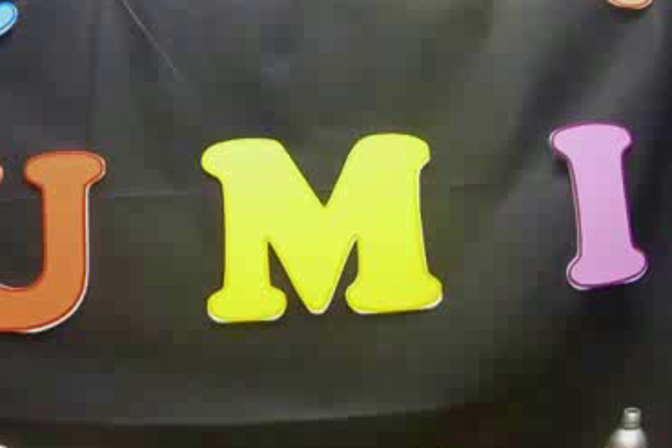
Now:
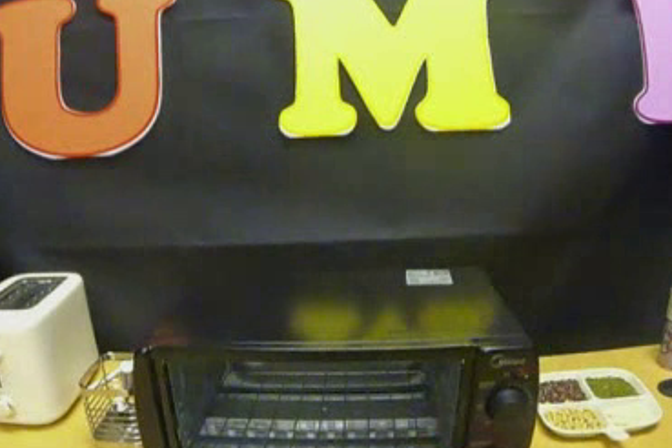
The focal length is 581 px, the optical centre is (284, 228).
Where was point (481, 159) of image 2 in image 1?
[412, 339]
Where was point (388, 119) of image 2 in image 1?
[318, 303]
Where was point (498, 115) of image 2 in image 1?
[428, 295]
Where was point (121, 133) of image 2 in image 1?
[48, 311]
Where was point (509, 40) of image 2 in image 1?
[441, 216]
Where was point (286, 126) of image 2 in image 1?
[215, 311]
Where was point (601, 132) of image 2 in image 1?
[534, 303]
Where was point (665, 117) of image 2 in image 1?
[598, 281]
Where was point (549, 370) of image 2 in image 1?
out of view
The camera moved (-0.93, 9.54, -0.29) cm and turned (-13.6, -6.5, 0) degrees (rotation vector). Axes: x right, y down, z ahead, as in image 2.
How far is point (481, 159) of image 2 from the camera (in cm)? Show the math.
Match in image 1: (412, 339)
Lens distortion: too large to triangulate
Depth ~ 76.8 cm
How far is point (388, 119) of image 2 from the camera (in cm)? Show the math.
Match in image 1: (318, 303)
Lens distortion: too large to triangulate
Depth ~ 77.5 cm
